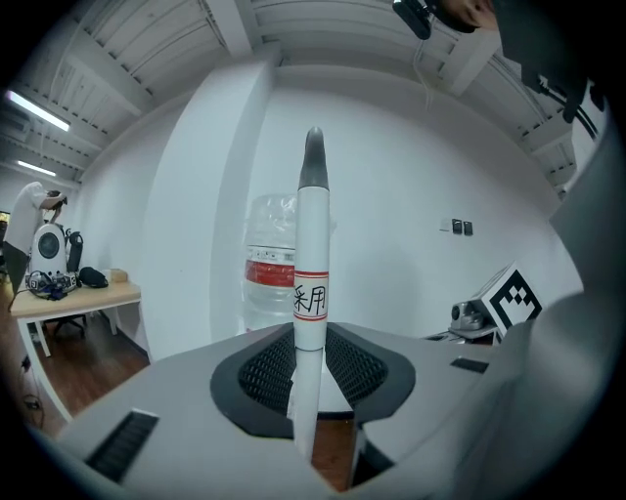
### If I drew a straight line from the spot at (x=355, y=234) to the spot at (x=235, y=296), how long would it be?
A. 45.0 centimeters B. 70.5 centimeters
B.

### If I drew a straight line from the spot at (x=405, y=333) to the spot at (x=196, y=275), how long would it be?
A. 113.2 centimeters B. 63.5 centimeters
A.

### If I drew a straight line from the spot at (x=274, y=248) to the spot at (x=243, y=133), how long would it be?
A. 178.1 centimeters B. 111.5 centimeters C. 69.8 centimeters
C.

